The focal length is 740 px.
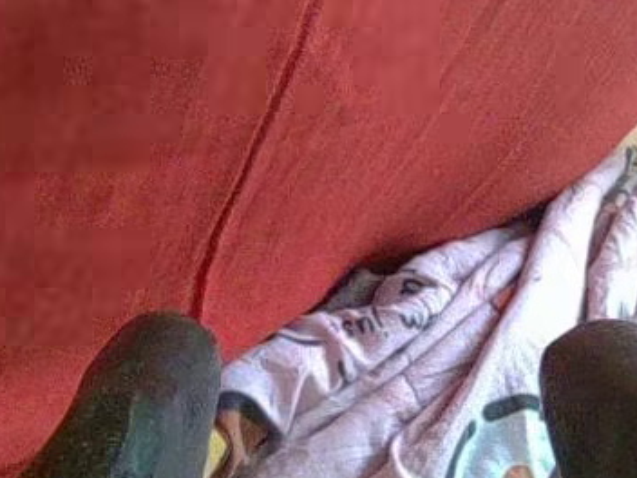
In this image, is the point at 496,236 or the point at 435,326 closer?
the point at 435,326

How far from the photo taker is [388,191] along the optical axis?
33.7cm

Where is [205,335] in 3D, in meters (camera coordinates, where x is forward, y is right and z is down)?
(0.103, -0.016, 0.014)

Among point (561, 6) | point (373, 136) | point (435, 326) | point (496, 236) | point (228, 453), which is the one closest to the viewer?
point (373, 136)

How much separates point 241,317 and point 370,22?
0.151m

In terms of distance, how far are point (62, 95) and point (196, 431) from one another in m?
0.074

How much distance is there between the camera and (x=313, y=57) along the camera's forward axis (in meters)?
0.182

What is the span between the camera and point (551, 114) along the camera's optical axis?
0.411 m

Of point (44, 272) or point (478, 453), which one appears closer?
point (44, 272)

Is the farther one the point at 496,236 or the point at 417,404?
the point at 496,236

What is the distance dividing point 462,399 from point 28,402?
0.837 feet

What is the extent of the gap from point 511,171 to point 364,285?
118 millimetres

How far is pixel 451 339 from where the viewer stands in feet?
1.420

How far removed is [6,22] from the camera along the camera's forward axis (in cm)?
11.6

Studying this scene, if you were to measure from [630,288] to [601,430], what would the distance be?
0.487m

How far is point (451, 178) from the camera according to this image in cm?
39.2

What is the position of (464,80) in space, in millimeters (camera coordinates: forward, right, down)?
(287, 55, -60)

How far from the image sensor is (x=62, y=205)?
156 mm

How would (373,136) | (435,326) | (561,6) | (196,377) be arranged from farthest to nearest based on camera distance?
(435,326)
(561,6)
(373,136)
(196,377)

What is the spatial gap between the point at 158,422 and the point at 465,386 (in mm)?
352

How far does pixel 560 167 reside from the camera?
540mm

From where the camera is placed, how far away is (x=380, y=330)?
0.418 metres

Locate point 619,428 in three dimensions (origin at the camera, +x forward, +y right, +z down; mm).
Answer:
(77, 33, 21)
